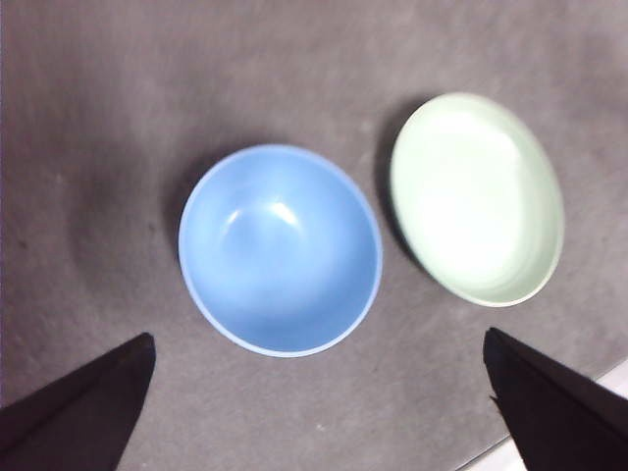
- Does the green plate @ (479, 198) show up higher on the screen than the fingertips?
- yes
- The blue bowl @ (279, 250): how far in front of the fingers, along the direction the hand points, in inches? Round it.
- 8 in
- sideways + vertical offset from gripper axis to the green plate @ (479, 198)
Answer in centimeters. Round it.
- 15 cm to the right; 5 cm down
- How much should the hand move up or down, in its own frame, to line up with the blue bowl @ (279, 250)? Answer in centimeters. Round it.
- 6 cm down
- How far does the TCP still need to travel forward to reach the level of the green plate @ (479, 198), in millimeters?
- 313 mm
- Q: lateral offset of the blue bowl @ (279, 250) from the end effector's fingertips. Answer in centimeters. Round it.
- 3 cm to the left
